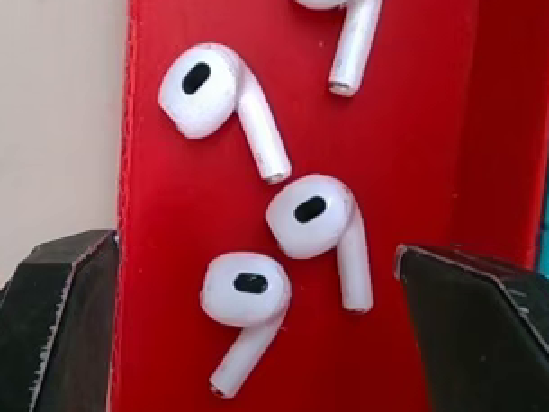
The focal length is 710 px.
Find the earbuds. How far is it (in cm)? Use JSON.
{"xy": [312, 220], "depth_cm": 13.8}
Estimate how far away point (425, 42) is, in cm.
14.5
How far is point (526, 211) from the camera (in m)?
0.12
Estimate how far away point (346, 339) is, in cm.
15.3
